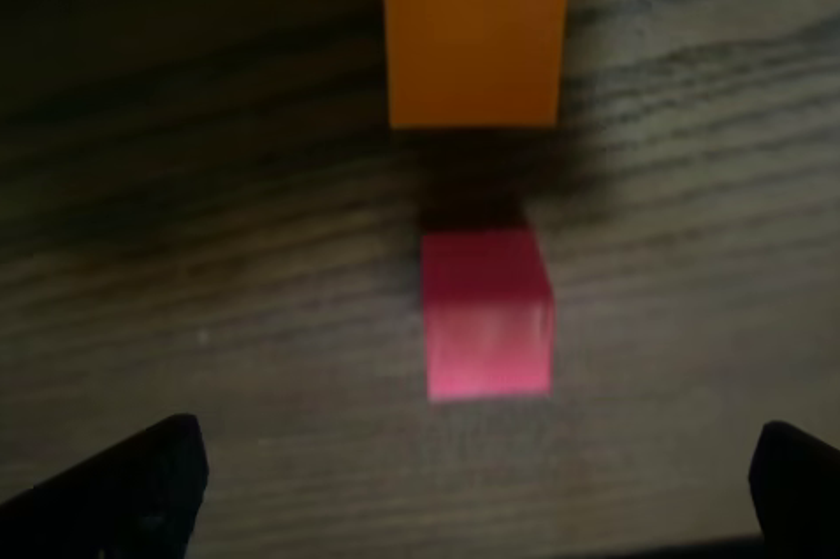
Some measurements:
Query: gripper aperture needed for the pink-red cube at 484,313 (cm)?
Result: Roughly 2.5cm.
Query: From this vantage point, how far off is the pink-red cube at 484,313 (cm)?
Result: Roughly 11.0cm.
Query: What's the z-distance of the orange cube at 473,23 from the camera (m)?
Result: Roughly 0.080m.
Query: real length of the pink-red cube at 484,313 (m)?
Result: Roughly 0.036m.
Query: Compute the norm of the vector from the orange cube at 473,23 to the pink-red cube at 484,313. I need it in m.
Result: Roughly 0.054m.
